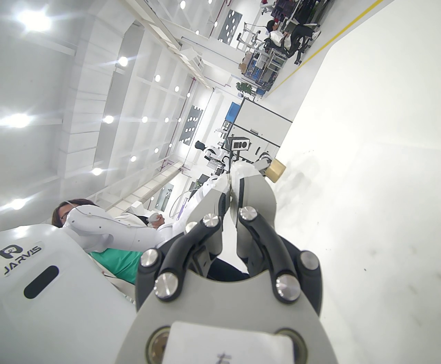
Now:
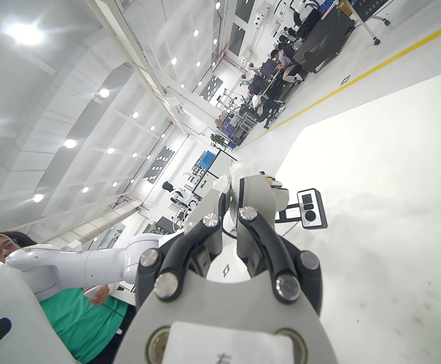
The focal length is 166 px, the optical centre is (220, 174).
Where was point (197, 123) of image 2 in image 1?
[220, 74]
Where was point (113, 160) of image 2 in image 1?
[149, 128]
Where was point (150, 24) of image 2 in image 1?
out of view
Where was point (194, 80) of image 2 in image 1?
[208, 21]
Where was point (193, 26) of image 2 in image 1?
out of view
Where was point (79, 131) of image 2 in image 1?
[113, 106]
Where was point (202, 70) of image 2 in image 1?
[215, 7]
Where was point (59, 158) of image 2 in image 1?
[103, 134]
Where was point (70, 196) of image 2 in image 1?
[122, 167]
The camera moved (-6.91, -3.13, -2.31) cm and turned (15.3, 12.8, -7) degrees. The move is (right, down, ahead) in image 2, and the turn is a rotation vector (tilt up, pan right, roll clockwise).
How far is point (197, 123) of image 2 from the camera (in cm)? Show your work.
Same point in image 1: (220, 74)
Lens distortion: small
With the camera's turn undone = (220, 74) rotated by (-15.3, -12.8, 7) degrees = (193, 125)
Shift in x = 193 - 197 = -4 px, too small to triangulate
Depth by eye ~ 675.0 cm
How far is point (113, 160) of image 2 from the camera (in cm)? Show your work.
Same point in image 1: (149, 128)
Lens distortion: small
With the camera's turn undone = (149, 128) rotated by (-15.3, -12.8, 7) degrees = (109, 159)
Shift in x = 109 - 113 = -4 px, too small to triangulate
Depth by eye ~ 483.2 cm
